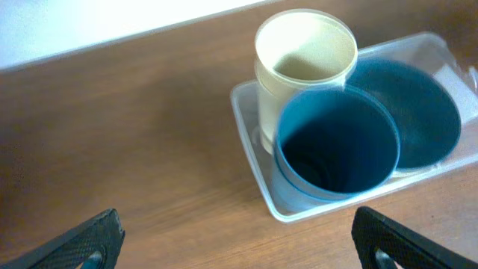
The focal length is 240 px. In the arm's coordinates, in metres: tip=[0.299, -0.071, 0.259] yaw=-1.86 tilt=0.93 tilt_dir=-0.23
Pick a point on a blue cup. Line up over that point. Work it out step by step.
Blue cup: at (337, 141)
Where the gripper would land: (252, 247)
Gap right in the image ≈ 0.098 m
Gap up in the image ≈ 0.101 m
Image right, in the arm's axes = (cos(yaw), sin(yaw)) = (cos(-1.86), sin(-1.86)) = (-0.285, -0.958)
Image up, in the arm's axes = (-sin(yaw), cos(yaw)) = (0.958, -0.285)
Move = gap right × image right + gap up × image up = 0.098 × (-0.285, -0.958) + 0.101 × (0.958, -0.285) = (0.069, -0.123) m
Target = tip + move = (0.299, -0.071) + (0.069, -0.123) = (0.368, -0.194) m
Distance to move = √(0.069² + (-0.123)²) = 0.141 m
Lined up before moving (within 0.02 m)? 0.141 ≥ 0.02, so no
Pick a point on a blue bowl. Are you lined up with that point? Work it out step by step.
Blue bowl: at (419, 104)
Where the gripper would land: (252, 247)
Gap right in the image ≈ 0.246 m
Gap up in the image ≈ 0.187 m
Image right, in the arm's axes = (cos(yaw), sin(yaw)) = (cos(-1.86), sin(-1.86)) = (-0.285, -0.958)
Image up, in the arm's axes = (-sin(yaw), cos(yaw)) = (0.958, -0.285)
Move = gap right × image right + gap up × image up = 0.246 × (-0.285, -0.958) + 0.187 × (0.958, -0.285) = (0.109, -0.289) m
Target = tip + move = (0.299, -0.071) + (0.109, -0.289) = (0.408, -0.360) m
Distance to move = √(0.109² + (-0.289)²) = 0.309 m
Lined up (within 0.02 m)? 0.309 ≥ 0.02, so no
